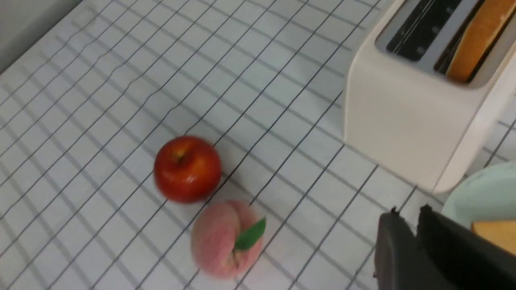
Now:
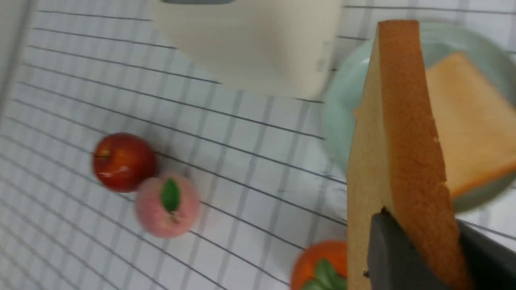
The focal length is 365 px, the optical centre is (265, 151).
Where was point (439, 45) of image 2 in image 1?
out of view
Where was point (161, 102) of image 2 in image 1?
[244, 120]
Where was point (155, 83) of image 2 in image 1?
[243, 98]
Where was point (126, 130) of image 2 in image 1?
[192, 131]
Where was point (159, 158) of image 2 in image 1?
[224, 176]
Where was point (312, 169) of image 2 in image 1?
hidden
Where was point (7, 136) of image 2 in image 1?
[38, 74]
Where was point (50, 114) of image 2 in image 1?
[104, 76]
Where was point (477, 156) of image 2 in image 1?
out of view
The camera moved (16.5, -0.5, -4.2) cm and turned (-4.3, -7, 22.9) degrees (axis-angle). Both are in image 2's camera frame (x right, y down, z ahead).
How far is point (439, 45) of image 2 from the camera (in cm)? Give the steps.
Same point in image 1: out of view, so can't triangulate
Depth by eye ~ 37.1 cm
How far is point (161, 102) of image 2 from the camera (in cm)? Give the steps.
Same point in image 1: (244, 120)
Lens distortion: small
With the camera's turn undone = (244, 120) rotated by (4.3, 7, -22.9) degrees = (272, 95)
Shift in x = 272 - 161 = 111 px
Pixels from centre = 272 - 265 = 7 px
Depth = (focal length * move right - pixels from centre * move ahead) / shift = (365 * 16.5 - 7 * (-4.2)) / 111 = (6022.5 - (-29.4)) / 111 = 6051.9 / 111 = 54.5 cm
